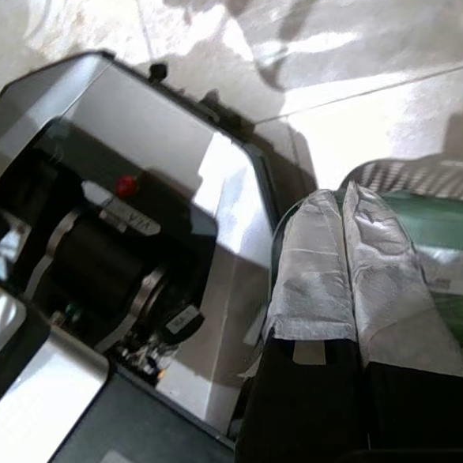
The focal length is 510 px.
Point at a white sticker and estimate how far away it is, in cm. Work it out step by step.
Position in the image: (456, 269)
Edge pixels: (449, 293), (454, 250)
Span in pixels = sqrt((454 - 449)^2 + (293 - 250)^2) = 43 px
Real span ≈ 7.1 cm
Distance from the camera = focal length * real span / span in pixels = 510 * 7.1 / 43 = 84.2 cm
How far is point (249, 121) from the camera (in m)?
0.85
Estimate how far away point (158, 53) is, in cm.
86.1
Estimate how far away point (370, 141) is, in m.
0.82
